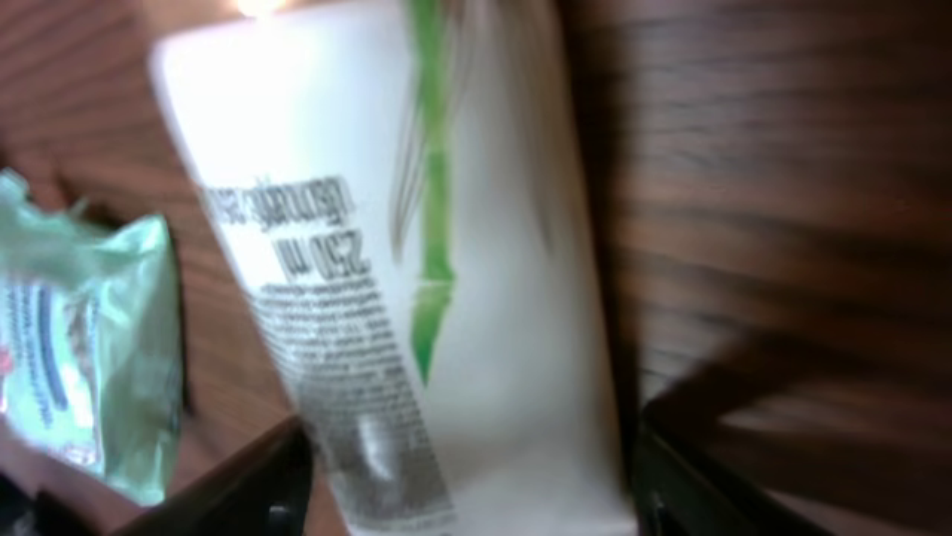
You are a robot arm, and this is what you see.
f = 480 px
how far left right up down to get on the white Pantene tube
left 0.012 m, then up 0.064 m

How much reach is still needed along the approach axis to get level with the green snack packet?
0.061 m

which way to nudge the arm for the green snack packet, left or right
left

